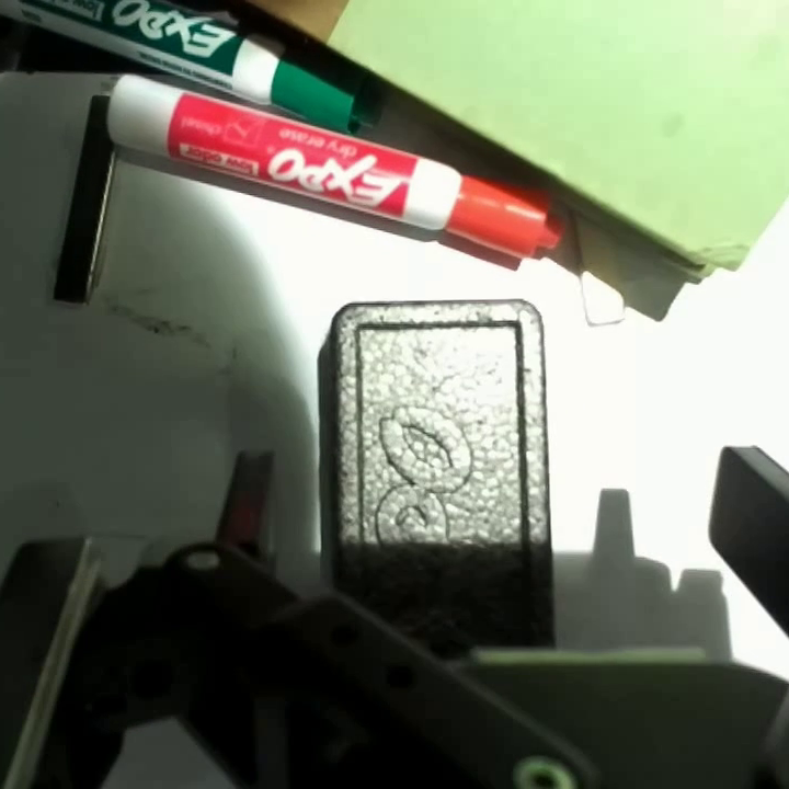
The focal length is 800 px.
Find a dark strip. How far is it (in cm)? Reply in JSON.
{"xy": [87, 208], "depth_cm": 22.2}
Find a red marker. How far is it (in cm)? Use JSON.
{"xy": [311, 158], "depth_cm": 20.3}
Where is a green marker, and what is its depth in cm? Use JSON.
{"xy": [180, 48], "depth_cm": 20.4}
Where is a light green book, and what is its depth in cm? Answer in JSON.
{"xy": [597, 99], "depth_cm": 17.9}
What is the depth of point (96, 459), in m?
0.228
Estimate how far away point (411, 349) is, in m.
0.203
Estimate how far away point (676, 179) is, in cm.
17.9
